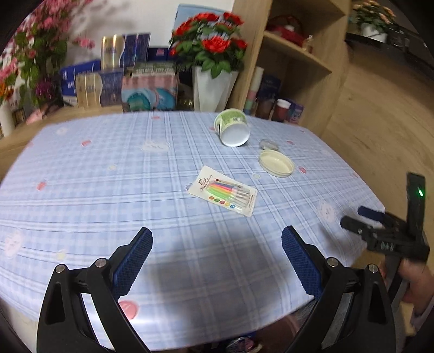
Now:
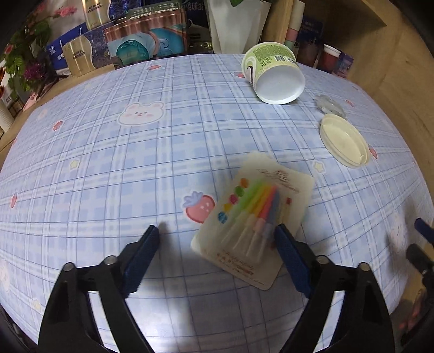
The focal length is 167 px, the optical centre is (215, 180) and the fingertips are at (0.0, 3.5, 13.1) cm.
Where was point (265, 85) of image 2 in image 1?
[226, 135]
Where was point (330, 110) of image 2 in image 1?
[269, 147]
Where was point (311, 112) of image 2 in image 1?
[255, 149]
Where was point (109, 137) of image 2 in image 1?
[137, 156]
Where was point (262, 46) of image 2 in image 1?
[226, 111]
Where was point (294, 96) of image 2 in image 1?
[243, 142]
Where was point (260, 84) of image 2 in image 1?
[223, 135]
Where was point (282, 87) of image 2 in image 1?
[236, 137]
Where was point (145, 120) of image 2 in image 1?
[159, 150]
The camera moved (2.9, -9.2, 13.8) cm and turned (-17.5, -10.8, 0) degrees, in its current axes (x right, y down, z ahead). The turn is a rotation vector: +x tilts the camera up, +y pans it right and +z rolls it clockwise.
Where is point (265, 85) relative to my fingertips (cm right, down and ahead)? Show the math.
In image 1: (226, 135)
Lens distortion: too large to triangulate
Depth by eye ≈ 18.3 cm
Right of the camera ≈ 6.4 cm
Down from the camera ≈ -12.2 cm
Offset = (right, down, depth) - fingertips = (6.4, -12.2, 18.3) - (0.0, 3.5, 13.1) = (6.4, -15.7, 5.2) cm
If I closed now, would that point be between the fingertips? no
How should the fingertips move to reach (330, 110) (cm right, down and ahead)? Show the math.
In image 1: (269, 147)
Lens distortion: too large to triangulate
Depth by eye ≈ 20.6 cm
Right of the camera ≈ 18.6 cm
Down from the camera ≈ -11.4 cm
Offset = (right, down, depth) - fingertips = (18.6, -11.4, 20.6) - (0.0, 3.5, 13.1) = (18.6, -14.9, 7.5) cm
If I closed now, would that point be between the fingertips? no
